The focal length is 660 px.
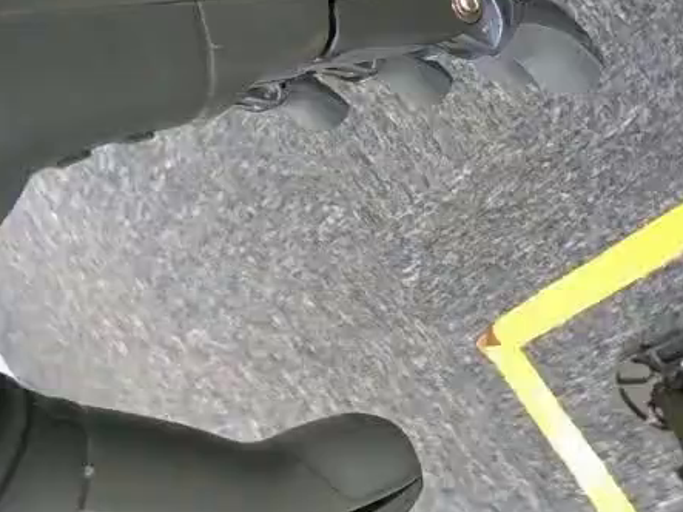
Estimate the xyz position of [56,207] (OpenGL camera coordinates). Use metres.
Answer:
(-0.430, 0.075, -1.053)

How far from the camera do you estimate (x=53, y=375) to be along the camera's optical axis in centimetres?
122.7

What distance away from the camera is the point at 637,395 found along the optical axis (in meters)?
0.64

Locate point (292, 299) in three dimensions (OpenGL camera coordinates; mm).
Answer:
(-61, -56, -865)

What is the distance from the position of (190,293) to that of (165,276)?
46 millimetres

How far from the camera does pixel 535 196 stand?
647mm

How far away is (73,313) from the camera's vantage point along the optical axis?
1.13 m

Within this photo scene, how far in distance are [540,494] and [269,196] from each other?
48.3 cm

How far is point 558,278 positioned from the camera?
0.66 metres

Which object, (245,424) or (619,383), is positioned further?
(245,424)

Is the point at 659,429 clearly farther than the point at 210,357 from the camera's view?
No

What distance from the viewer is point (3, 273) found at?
3.920ft

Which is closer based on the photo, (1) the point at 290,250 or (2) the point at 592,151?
(2) the point at 592,151

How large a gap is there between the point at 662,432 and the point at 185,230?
25.24 inches

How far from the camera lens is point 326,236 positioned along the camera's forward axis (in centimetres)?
80.4

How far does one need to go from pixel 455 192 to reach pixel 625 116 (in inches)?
7.51

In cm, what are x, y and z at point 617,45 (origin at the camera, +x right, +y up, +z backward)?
(24.5, 18.7, -55.9)

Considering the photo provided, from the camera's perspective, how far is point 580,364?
0.68 m

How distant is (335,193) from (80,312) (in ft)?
1.82

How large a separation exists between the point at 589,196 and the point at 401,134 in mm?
210

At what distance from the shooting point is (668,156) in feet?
1.85
